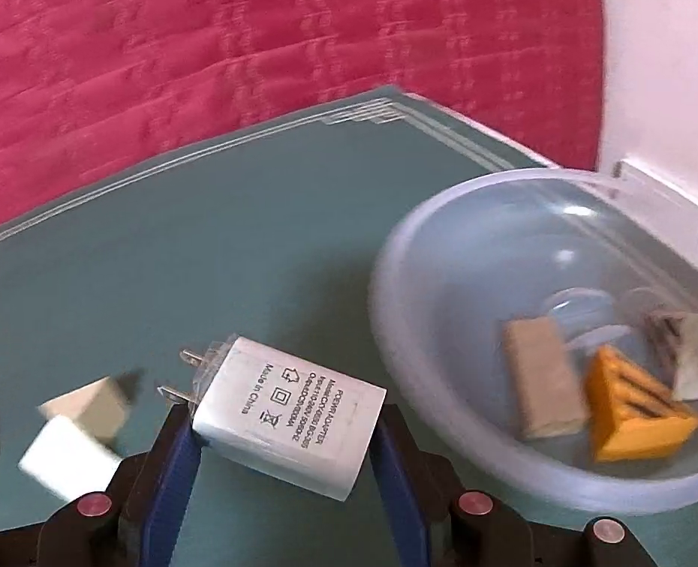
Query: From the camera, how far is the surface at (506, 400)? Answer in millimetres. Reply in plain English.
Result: The camera sees the surface at (506, 400) at a depth of 199 millimetres.
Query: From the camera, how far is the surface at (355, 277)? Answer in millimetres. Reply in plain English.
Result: The camera sees the surface at (355, 277) at a depth of 278 millimetres.
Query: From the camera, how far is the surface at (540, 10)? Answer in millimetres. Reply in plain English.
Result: The camera sees the surface at (540, 10) at a depth of 592 millimetres.
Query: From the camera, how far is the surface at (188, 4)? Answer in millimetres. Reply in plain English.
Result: The camera sees the surface at (188, 4) at a depth of 406 millimetres.
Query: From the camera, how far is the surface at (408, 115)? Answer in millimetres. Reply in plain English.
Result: The camera sees the surface at (408, 115) at a depth of 464 millimetres.
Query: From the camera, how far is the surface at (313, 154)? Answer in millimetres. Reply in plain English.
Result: The camera sees the surface at (313, 154) at a depth of 416 millimetres.
